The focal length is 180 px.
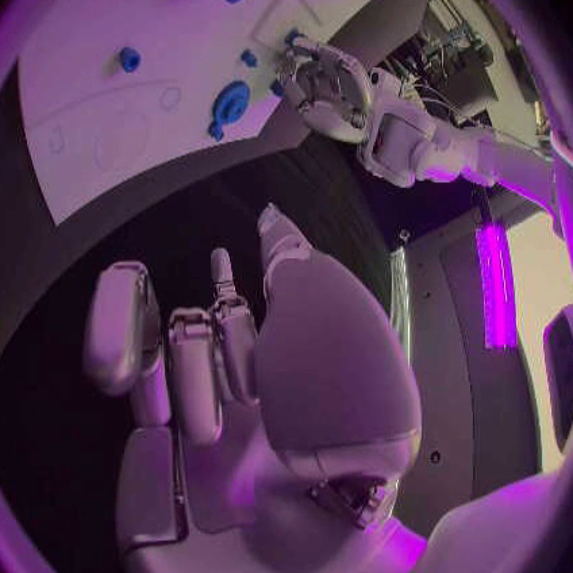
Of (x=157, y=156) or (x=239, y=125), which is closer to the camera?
(x=157, y=156)

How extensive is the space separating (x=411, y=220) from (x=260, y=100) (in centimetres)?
269.8

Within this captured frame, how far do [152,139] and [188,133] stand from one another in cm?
5.9

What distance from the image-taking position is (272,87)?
0.235 meters

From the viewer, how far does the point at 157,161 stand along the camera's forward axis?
0.182 m

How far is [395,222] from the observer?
2314 mm

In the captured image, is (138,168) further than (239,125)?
No

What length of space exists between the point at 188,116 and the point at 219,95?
47mm

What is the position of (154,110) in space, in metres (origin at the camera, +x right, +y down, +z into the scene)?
(-0.129, -0.146, 0.120)

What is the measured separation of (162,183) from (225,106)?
0.142 meters

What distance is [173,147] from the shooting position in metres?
0.190

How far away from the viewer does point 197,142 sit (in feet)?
0.738

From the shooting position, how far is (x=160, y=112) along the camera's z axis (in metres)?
0.129

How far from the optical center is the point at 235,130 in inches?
11.05

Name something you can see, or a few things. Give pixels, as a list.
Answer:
- board (102,76)

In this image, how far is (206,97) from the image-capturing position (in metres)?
0.165

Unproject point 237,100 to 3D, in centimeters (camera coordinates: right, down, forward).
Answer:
(-6.2, -20.3, 19.3)
